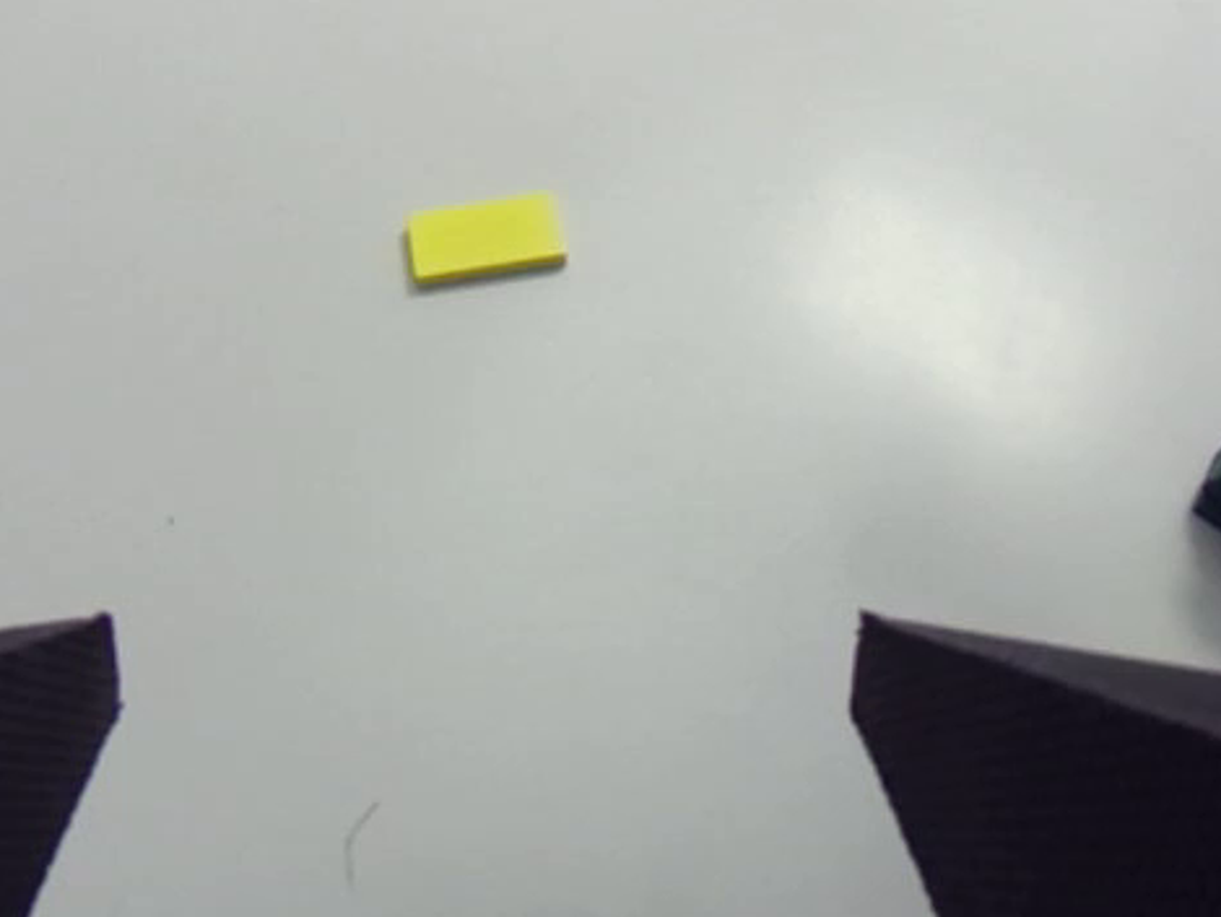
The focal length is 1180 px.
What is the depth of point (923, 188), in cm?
33.0
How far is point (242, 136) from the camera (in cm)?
35.6
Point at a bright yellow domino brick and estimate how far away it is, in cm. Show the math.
Pixel: (497, 237)
Opposite edges: (410, 250), (559, 228)
Span in the image = sqrt((559 - 410)^2 + (250 - 228)^2) = 151 px
True span ≈ 4.2 cm
Depth = focal length * true span / span in the image = 1180 * 4.2 / 151 = 32.8 cm
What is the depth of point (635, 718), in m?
0.26
